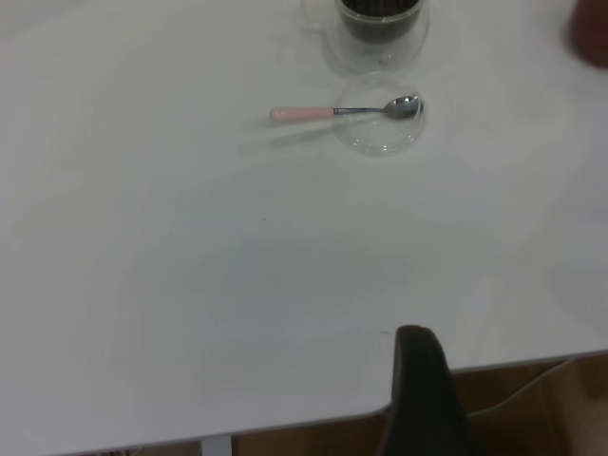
Q1. Taking depth into account, what's the distance between the spot at (x=116, y=391) and the spoon at (x=332, y=112)?
A1. 309 millimetres

Q2. Where along the depth axis is the spot at (x=509, y=233), counting from the camera?
A2. 494 millimetres

Q3. distance camera the spoon at (x=332, y=112)
A3. 552 millimetres

Q4. distance from the spot at (x=520, y=167) to the spot at (x=516, y=137)?
A4. 33 millimetres

